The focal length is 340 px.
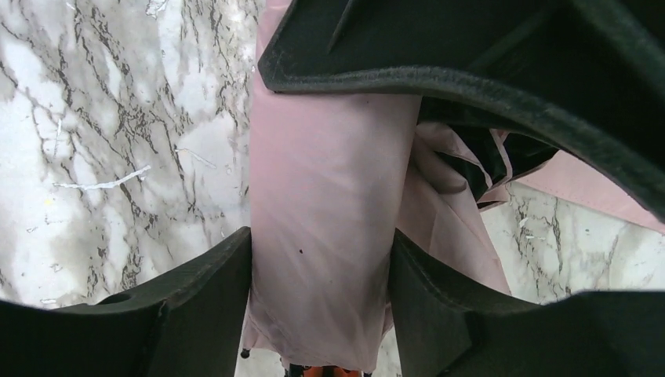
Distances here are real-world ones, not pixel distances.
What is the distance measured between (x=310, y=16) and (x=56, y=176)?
0.458 ft

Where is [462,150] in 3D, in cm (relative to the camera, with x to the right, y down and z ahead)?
(4.9, -1.6, 13.1)

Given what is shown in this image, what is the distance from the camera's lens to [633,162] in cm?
4.2

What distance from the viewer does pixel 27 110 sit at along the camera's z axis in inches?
5.86

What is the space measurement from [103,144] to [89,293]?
0.236 ft

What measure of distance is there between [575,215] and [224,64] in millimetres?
203

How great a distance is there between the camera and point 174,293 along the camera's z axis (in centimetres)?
7.8

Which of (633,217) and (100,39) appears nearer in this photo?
(100,39)

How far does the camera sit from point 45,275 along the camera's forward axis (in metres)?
0.159

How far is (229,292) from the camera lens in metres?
0.108

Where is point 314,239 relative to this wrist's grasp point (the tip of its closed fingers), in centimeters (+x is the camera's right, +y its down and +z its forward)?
(0.0, -0.3, -3.3)

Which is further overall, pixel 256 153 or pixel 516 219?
pixel 516 219

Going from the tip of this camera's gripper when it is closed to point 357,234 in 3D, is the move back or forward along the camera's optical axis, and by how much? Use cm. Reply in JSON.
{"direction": "back", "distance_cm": 3.6}

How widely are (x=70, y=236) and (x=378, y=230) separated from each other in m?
0.146

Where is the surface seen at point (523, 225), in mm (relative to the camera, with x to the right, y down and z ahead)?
(104, 18, 187)

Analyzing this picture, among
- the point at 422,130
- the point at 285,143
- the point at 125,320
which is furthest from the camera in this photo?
the point at 422,130

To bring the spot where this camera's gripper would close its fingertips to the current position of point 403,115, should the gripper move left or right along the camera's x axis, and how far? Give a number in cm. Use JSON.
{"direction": "right", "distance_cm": 2.8}

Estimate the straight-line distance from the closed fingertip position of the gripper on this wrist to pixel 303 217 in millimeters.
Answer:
35

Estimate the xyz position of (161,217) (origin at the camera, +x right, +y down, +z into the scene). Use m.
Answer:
(-0.083, 0.012, 0.162)

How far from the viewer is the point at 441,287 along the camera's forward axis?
0.082 m

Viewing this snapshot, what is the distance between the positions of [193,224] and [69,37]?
97 millimetres

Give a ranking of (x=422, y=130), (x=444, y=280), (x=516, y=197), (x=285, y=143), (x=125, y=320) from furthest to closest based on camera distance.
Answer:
1. (x=516, y=197)
2. (x=422, y=130)
3. (x=285, y=143)
4. (x=444, y=280)
5. (x=125, y=320)

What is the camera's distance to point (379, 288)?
0.403ft

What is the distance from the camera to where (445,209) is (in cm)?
13.2

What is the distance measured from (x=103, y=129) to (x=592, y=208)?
0.845 ft

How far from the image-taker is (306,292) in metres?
0.121
